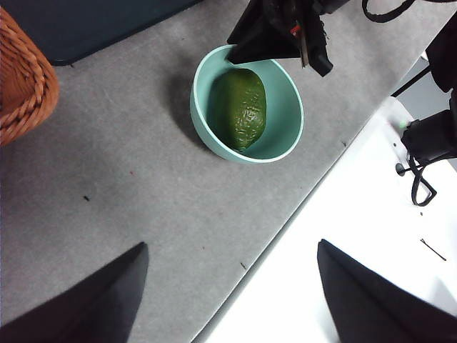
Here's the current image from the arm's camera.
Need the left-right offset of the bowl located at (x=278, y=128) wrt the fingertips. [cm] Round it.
5 centimetres right

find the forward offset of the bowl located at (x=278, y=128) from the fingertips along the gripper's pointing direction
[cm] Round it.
About 24 centimetres

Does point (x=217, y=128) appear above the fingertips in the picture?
Yes

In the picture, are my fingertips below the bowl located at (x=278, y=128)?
Yes

